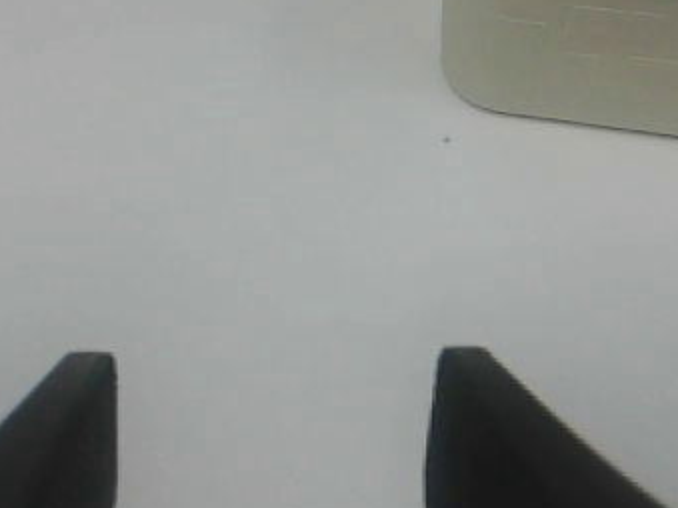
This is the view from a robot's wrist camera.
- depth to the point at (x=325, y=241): 42.6 cm
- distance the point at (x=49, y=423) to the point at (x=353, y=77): 39.9 cm
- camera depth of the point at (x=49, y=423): 9.6 cm
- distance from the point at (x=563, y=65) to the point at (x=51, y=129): 23.2 cm
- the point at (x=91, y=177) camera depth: 44.0 cm
